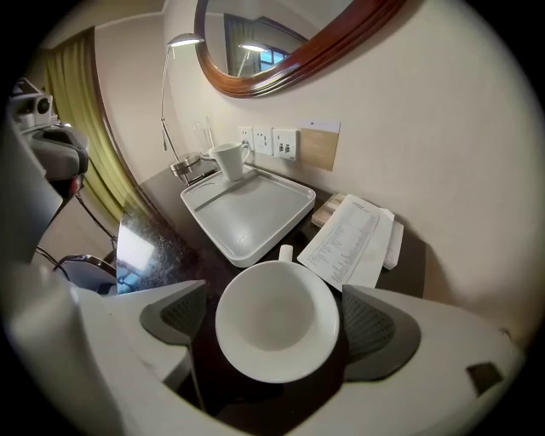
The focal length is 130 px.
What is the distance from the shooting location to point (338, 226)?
216 mm

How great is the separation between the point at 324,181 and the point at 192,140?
1094mm

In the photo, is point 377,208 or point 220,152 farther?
point 220,152

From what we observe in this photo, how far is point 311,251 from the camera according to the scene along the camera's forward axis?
0.624 feet

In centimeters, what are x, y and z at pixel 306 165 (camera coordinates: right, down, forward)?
(9.1, -15.7, 33.9)

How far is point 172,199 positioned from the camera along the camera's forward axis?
35.5 cm

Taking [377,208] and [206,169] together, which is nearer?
[377,208]

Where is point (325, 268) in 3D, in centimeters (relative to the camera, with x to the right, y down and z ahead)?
(7.3, 6.8, 17.0)

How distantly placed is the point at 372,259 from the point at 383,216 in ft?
0.376

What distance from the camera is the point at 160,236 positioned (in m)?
0.248

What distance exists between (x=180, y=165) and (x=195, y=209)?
46.9cm

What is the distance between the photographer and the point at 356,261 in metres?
0.169

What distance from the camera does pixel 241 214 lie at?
269 millimetres

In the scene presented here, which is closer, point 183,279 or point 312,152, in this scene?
point 183,279

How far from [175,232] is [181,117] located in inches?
45.81

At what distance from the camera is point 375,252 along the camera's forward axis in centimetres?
17.3

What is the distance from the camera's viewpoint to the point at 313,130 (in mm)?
266
